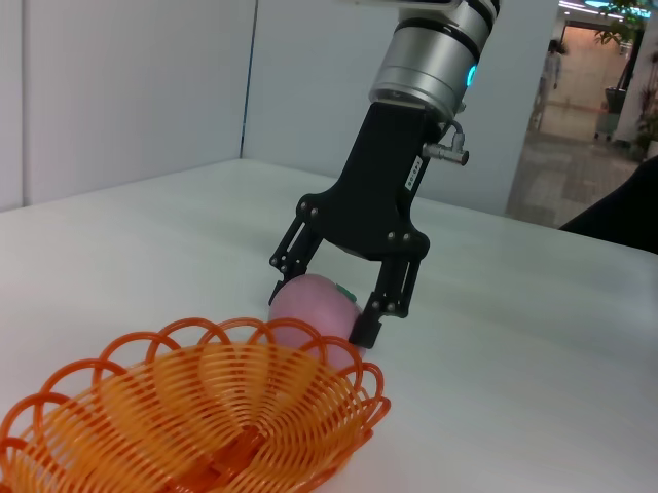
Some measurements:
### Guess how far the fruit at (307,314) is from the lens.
13.5 in.

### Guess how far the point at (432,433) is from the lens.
12.6 in.

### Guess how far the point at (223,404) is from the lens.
11.9 in.

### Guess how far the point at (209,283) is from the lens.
17.9 in.

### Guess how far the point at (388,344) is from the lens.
16.0 in.

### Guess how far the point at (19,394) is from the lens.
11.9 in.

